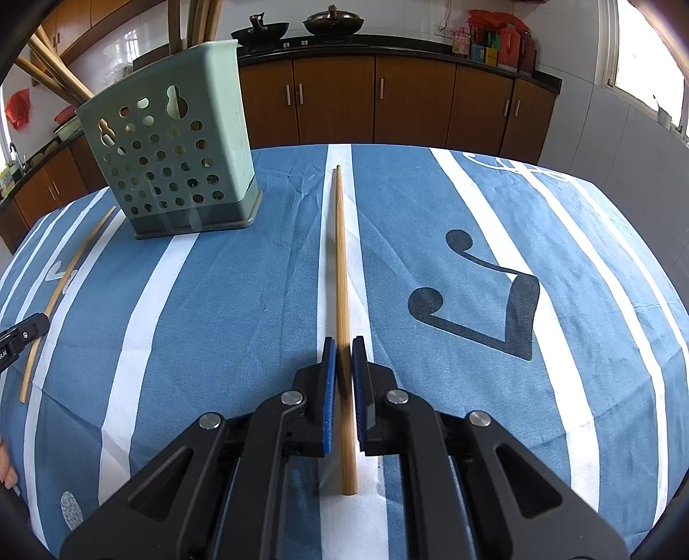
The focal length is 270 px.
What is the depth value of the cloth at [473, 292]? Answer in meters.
I'd say 0.157 m.

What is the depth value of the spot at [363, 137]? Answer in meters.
I'd say 1.242 m.

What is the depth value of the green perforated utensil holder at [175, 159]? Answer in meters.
I'd say 0.148 m.

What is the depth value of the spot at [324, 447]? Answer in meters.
I'd say 0.067 m.

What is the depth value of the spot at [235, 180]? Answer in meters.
I'd say 0.173 m.

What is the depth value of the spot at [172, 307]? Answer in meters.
I'd say 0.149 m.

